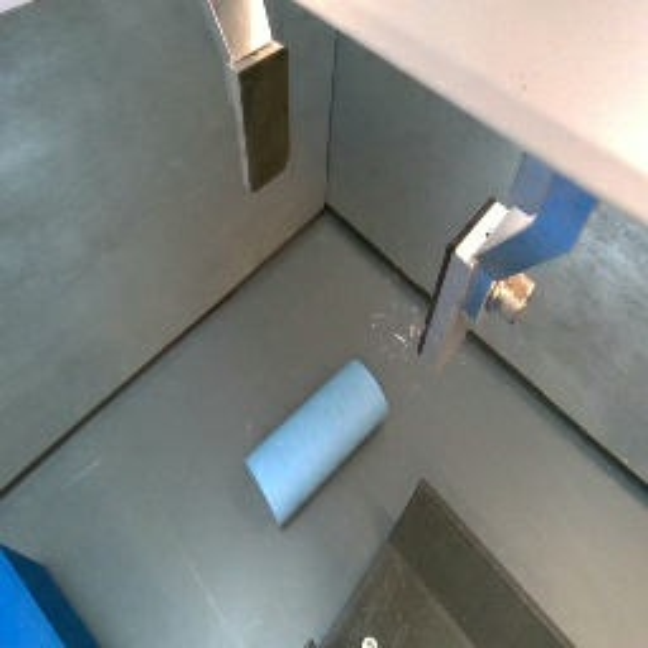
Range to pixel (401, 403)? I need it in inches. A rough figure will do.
Looks like 12 inches.
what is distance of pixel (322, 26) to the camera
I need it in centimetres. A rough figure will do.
Close to 39 centimetres.
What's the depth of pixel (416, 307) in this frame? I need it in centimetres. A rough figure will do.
Depth: 36 centimetres.
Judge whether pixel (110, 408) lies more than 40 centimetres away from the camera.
no
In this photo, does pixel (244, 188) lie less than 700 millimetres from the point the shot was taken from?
yes
